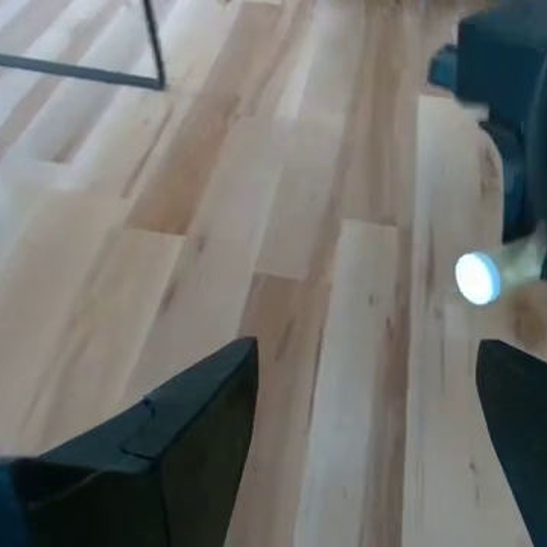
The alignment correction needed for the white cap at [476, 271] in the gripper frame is 6 centimetres right and 3 centimetres down.
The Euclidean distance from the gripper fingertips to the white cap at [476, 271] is 16 centimetres.
